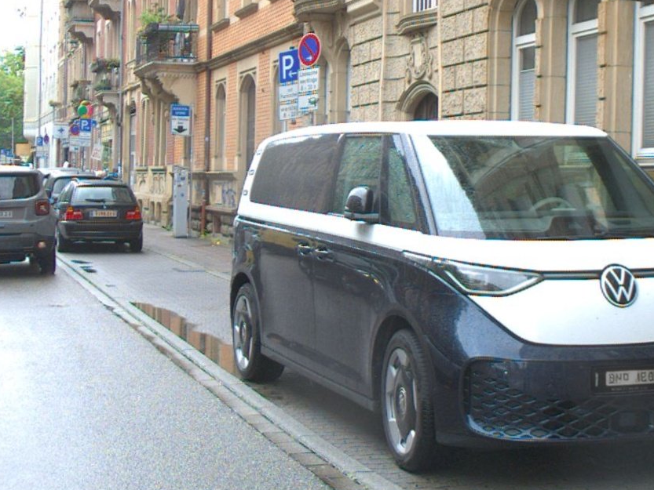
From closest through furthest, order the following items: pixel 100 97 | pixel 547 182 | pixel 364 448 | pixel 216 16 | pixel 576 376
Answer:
pixel 576 376, pixel 364 448, pixel 547 182, pixel 216 16, pixel 100 97

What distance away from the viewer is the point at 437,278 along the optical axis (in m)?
6.80

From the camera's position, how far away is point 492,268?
6531 mm

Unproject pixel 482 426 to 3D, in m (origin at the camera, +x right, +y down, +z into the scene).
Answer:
(0.77, 0.86, 6.35)

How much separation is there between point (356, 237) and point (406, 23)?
417 inches

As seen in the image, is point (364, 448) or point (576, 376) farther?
point (364, 448)

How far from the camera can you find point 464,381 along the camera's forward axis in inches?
252

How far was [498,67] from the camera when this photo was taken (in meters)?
15.2

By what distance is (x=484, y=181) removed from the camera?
29.0 feet

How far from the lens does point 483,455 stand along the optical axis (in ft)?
23.1

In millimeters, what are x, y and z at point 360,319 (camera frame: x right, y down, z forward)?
(203, 427, 7645)

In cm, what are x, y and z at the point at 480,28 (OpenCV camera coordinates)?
(188, -253, 1547)

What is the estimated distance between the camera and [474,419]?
6.38 meters

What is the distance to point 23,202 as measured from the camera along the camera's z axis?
19.2 m

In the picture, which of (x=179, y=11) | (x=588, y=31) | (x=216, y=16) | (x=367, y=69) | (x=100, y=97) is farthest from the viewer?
(x=100, y=97)

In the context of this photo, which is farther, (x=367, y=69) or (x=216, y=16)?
(x=216, y=16)

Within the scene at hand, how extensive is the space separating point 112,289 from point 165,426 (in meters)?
9.48

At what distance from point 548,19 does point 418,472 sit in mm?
8068

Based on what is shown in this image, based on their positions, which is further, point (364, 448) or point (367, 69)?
point (367, 69)

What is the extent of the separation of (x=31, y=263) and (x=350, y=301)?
12.5 meters

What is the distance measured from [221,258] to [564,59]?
37.4 feet

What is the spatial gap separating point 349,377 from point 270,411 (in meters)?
0.95

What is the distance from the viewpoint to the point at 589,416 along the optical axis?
21.8 ft
